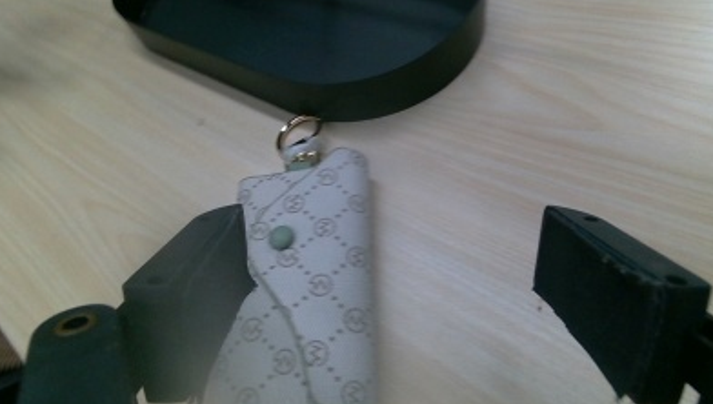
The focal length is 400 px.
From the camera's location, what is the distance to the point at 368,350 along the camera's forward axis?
140mm

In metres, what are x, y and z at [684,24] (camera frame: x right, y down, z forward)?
(0.168, -0.091, 0.201)

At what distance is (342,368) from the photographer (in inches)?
5.35

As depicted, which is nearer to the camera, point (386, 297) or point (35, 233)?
point (386, 297)

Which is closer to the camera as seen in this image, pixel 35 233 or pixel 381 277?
pixel 381 277

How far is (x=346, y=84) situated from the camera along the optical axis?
0.642ft

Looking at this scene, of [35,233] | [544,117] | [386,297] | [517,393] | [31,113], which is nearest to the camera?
[517,393]

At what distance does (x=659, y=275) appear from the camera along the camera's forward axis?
0.07 m

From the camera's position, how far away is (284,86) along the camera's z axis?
21.1 cm

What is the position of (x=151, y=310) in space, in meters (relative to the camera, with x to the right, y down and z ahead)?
(-0.033, 0.018, 0.064)

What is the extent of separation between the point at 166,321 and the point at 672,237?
17.8cm

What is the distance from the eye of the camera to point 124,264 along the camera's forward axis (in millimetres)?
206

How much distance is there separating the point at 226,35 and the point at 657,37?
0.874 feet

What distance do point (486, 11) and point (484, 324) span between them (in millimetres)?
171

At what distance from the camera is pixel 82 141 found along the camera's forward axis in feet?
0.87

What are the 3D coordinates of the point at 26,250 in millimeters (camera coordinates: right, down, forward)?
(-191, 28, 227)

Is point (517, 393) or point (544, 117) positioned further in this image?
point (544, 117)

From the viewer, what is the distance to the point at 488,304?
0.515ft

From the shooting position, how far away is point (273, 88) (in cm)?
22.0

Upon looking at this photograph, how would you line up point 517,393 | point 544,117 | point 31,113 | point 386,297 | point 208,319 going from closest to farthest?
1. point 208,319
2. point 517,393
3. point 386,297
4. point 544,117
5. point 31,113

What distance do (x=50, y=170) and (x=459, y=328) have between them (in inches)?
10.72

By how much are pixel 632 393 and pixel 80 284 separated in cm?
23.6

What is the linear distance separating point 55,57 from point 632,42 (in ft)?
1.38
